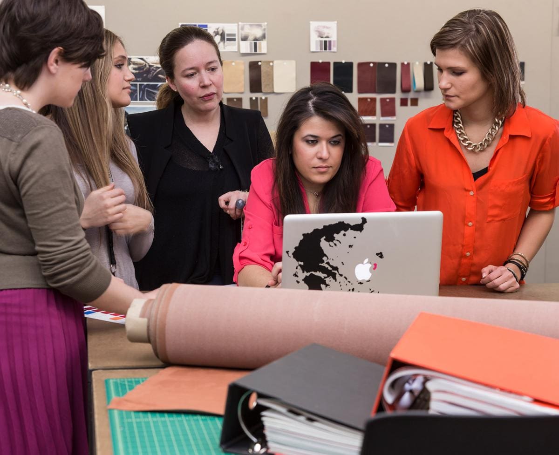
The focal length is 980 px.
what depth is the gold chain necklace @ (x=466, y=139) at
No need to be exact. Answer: Roughly 268 centimetres.
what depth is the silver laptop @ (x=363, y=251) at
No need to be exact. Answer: Roughly 209 centimetres.
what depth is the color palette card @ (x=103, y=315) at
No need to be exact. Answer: Roughly 225 centimetres.
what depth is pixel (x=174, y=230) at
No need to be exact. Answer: Roughly 297 centimetres.
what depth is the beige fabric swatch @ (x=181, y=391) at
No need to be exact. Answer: Roughly 177 centimetres.
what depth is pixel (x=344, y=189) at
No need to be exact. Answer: Roughly 264 centimetres.
